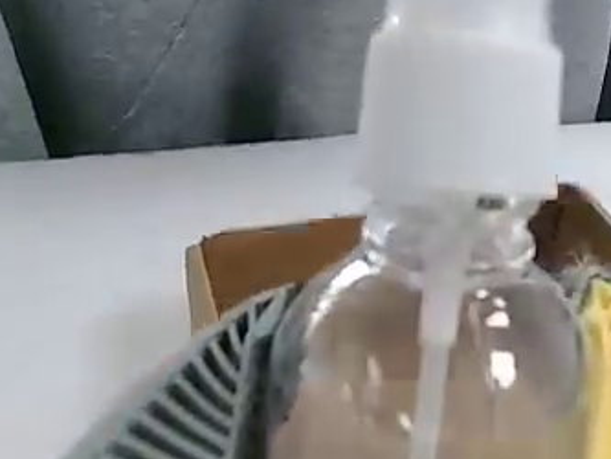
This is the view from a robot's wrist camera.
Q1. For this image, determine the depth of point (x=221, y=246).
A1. Close to 12.4 in.

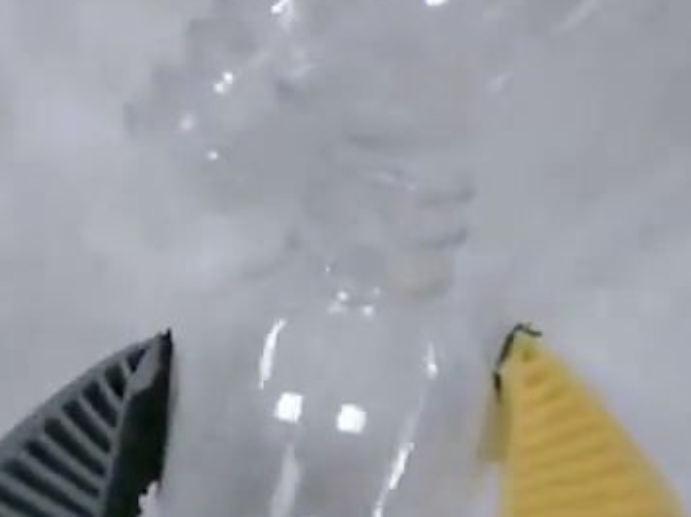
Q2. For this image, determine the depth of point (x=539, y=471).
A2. Close to 4.1 in.

